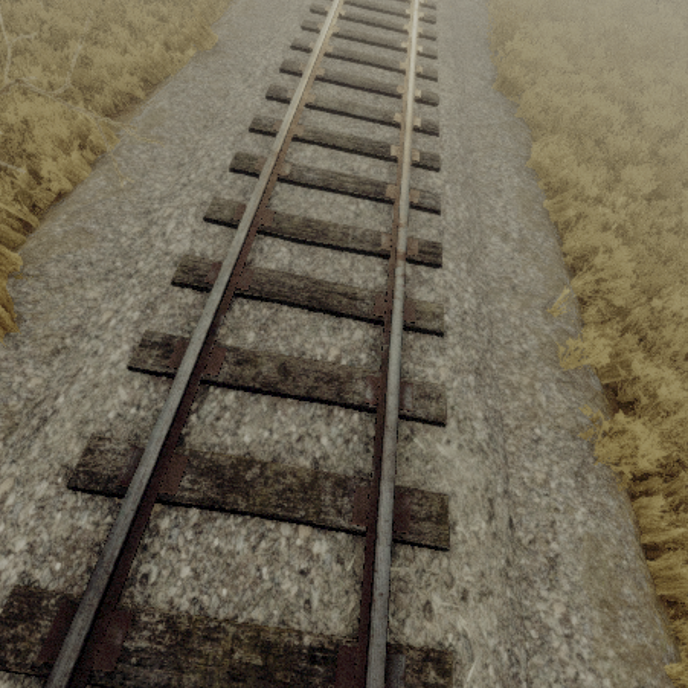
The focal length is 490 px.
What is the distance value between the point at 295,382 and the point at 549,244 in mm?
4099

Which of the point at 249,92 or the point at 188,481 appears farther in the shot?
the point at 249,92

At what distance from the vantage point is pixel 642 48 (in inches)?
474

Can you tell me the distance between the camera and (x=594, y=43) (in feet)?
41.4

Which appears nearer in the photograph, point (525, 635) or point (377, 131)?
point (525, 635)

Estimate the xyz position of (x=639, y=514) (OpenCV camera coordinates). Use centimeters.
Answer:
(256, 148, 410)

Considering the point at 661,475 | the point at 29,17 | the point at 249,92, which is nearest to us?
the point at 661,475

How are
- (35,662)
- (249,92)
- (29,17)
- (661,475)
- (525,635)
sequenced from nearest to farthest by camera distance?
(35,662)
(525,635)
(661,475)
(249,92)
(29,17)

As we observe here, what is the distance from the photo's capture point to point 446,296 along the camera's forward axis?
4.91 meters

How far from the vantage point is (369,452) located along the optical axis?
3.59 meters

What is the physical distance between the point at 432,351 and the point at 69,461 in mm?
2947

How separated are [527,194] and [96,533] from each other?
6523 mm

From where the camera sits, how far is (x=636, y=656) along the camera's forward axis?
306 centimetres

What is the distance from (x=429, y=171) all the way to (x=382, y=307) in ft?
9.23

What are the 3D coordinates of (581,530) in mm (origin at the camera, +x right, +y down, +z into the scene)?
(1806, 1419, 3594)

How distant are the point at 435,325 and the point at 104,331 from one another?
9.33 feet

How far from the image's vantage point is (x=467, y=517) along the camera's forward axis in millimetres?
3359

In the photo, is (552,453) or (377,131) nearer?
(552,453)

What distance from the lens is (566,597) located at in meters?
3.23

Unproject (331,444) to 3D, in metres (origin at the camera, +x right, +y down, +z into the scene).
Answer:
(-0.09, 0.76, 3.58)

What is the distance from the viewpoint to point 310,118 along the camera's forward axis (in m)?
6.94

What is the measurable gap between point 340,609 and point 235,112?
6298 millimetres

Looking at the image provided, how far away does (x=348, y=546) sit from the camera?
122 inches
